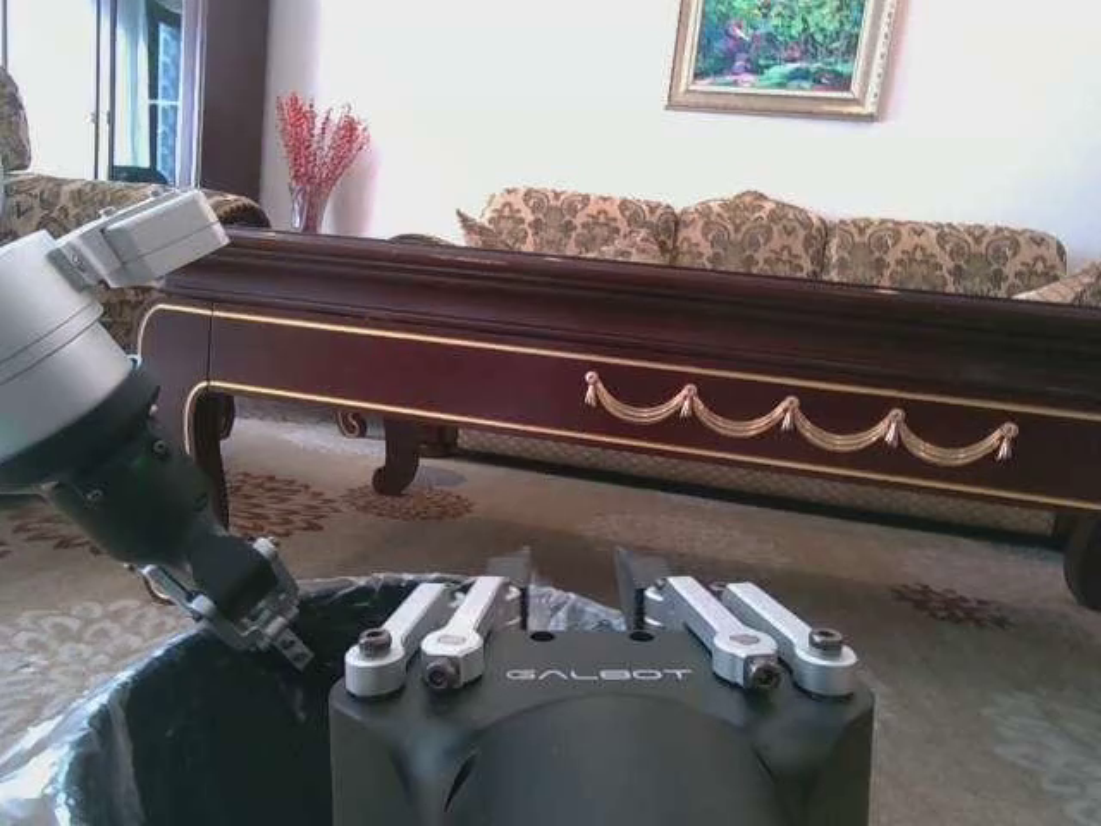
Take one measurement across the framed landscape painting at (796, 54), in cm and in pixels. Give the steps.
Physical span ≈ 77.7 cm
Endpoints: (677, 49), (886, 59)
Apparent span = sqrt((886 - 677)^2 + (59 - 49)^2) = 209 px
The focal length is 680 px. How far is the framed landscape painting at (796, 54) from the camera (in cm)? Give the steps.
Depth = focal length * physical span / apparent span = 680 * 77.7 / 209 = 252.8 cm
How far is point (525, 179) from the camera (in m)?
2.830
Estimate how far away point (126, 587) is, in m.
0.953
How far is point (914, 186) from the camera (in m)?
2.533
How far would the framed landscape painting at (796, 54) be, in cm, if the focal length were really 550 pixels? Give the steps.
Depth = focal length * physical span / apparent span = 550 * 77.7 / 209 = 204.5 cm
